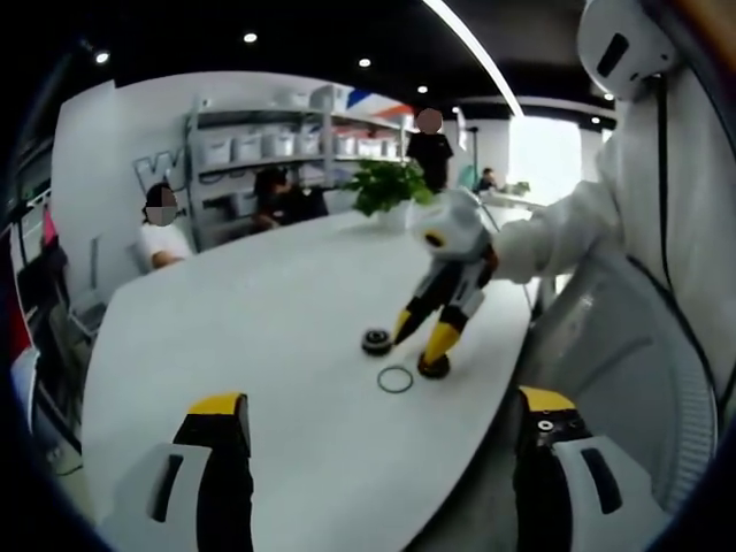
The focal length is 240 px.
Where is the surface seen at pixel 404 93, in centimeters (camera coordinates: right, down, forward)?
(48.8, -327.5, 331.7)

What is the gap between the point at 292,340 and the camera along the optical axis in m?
0.363

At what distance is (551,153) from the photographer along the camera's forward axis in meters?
3.388

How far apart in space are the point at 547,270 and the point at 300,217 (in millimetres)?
1805

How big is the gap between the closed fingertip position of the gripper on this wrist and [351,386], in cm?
18.1

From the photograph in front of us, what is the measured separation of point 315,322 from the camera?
16.11 inches

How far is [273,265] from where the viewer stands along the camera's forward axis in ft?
2.240

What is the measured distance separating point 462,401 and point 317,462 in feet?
0.564

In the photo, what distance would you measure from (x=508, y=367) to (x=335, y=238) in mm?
779

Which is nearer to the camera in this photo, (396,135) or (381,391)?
(381,391)

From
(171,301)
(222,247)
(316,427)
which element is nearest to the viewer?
(316,427)

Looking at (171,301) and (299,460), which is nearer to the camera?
(299,460)

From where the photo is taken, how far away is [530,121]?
133.65 inches

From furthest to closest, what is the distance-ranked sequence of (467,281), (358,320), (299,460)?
(358,320)
(467,281)
(299,460)

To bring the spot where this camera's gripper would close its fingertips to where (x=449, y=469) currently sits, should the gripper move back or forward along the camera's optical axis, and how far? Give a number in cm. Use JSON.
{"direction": "forward", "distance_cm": 5.5}

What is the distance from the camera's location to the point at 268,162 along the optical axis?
189.2 cm

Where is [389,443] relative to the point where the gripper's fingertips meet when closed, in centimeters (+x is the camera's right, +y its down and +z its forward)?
(1.0, 10.3, 8.9)

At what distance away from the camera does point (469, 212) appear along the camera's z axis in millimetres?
243

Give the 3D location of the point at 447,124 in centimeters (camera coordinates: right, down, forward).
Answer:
(159.3, -348.4, 445.1)

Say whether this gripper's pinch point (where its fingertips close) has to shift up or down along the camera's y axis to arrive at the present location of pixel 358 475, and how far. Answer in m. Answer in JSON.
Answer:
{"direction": "down", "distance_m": 0.120}

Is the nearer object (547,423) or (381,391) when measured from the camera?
(547,423)

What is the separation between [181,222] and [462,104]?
5414 mm

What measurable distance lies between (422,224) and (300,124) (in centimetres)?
299.2

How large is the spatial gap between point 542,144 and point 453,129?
197.0 cm

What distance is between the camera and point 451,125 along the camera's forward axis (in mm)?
4413

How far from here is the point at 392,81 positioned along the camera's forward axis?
3.050m

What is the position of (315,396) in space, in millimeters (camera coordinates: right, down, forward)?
(-72, 137, 263)
